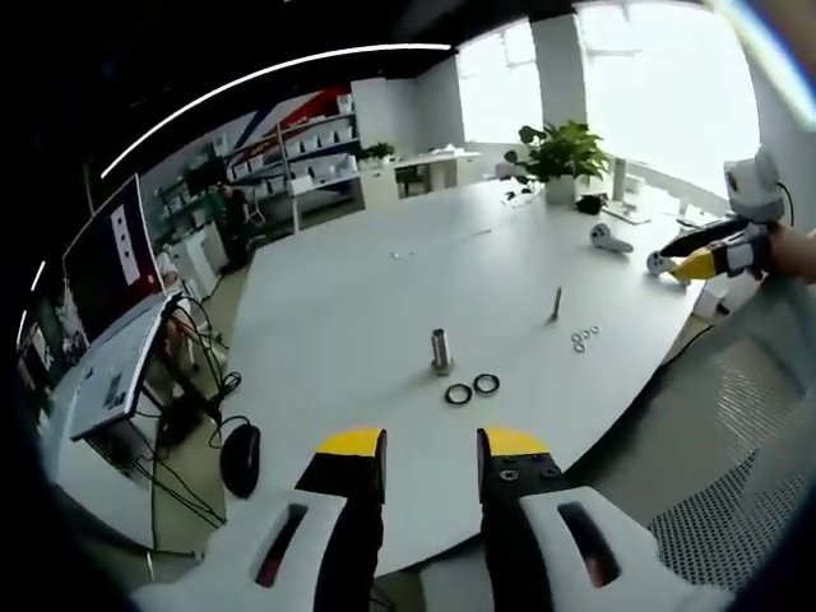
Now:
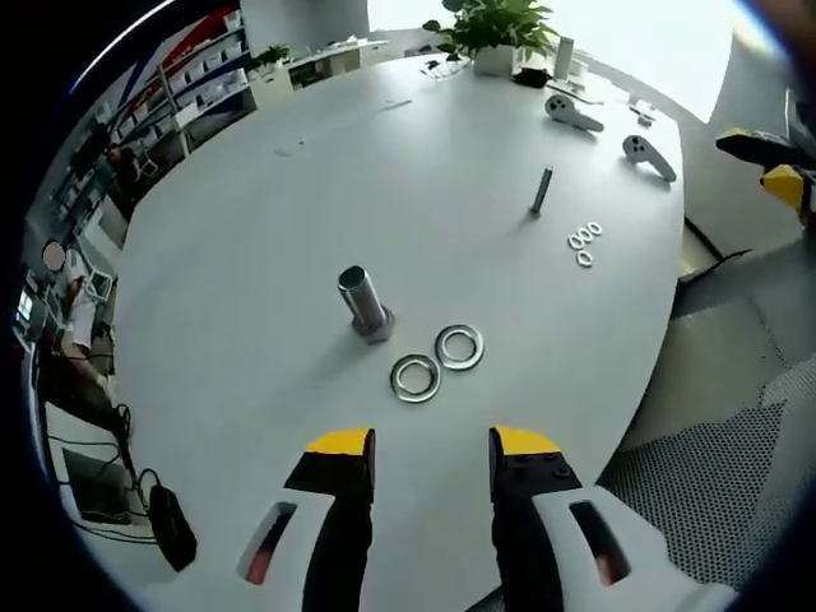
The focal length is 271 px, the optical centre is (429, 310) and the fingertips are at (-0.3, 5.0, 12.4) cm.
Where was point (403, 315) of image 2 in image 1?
[460, 365]
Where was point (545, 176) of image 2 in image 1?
[557, 294]
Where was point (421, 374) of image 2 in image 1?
[463, 394]
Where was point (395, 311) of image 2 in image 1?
[455, 361]
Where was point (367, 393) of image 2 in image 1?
[430, 400]
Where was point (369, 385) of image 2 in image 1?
[432, 396]
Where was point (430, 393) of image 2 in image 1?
[466, 403]
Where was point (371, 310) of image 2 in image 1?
[444, 354]
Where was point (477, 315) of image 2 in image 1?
[502, 369]
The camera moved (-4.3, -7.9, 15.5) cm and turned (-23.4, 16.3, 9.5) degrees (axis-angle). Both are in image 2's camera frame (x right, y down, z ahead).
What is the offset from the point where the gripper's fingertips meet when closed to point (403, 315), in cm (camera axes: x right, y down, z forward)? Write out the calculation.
Match in image 1: (460, 365)
Lens distortion: small
Without the rotation = (460, 365) rotated by (23.4, -16.3, -9.5) degrees = (381, 253)
Parallax in y = 253 - 315 = -62 px
Pixels from centre = 253 - 310 = -57 px
Depth = (focal length × move down - pixels from centre × move ahead) / parallax = (271 × (-7.9) - (-57) × 15.5) / (-62) = (-2140.9 - (-883.5)) / (-62) = -1257.4 / (-62) = 20.3 cm
Right of the camera = (x - centre x) × depth / focal length = (403 - 429) × 20.3 / 271 = -1.9 cm
Down from the camera = (y - centre y) × depth / focal length = (315 - 310) × 20.3 / 271 = 0.4 cm
Offset = (right, down, depth) - fingertips = (-1.9, 0.4, 20.3) - (-0.3, 5.0, 12.4) = (-1.6, -4.6, 7.9) cm
Between the fingers? no
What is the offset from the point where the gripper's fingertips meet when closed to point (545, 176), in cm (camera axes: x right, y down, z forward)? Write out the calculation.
Match in image 1: (557, 294)
Lens distortion: large, but it mostly cancels out here
Without the rotation = (557, 294) rotated by (23.4, -16.3, -9.5) degrees = (467, 164)
Parallax in x = 467 - 545 = -78 px
Pixels from centre = 467 - 429 = 38 px
Depth = (focal length × move right - pixels from centre × move ahead) / parallax = (271 × (-4.3) - 38 × 15.5) / (-78) = (-1165.3 - 589) / (-78) = -1754.3 / (-78) = 22.5 cm
Right of the camera ≈ 11.3 cm
Down from the camera ≈ -13.1 cm
Offset = (right, down, depth) - fingertips = (11.3, -13.1, 22.5) - (-0.3, 5.0, 12.4) = (11.6, -18.1, 10.1) cm
Between the fingers? no
